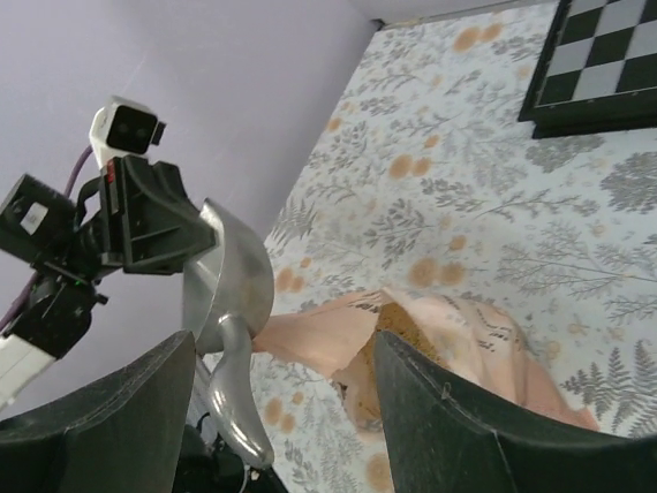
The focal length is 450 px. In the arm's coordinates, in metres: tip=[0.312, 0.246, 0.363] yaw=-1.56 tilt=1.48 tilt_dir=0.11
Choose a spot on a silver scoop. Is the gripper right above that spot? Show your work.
Silver scoop: pixel (227, 281)
Spot straight below the gripper: (621, 470)
Error right in the picture ≈ -0.082 m
Error up in the picture ≈ 0.073 m
Picture right, in the arm's axes = (cos(yaw), sin(yaw)) = (cos(-1.56), sin(-1.56)) = (0.011, -1.000)
Picture up, in the arm's axes = (-sin(yaw), cos(yaw)) = (1.000, 0.011)
Move = error right · picture right + error up · picture up = -0.082 · (0.011, -1.000) + 0.073 · (1.000, 0.011) = (0.072, 0.083) m
New position = tip + move = (0.312, 0.246) + (0.072, 0.083) = (0.384, 0.329) m
Distance to move = √(0.072² + 0.083²) = 0.110 m
Lined up (within 0.02 m)? 0.110 ≥ 0.02, so no
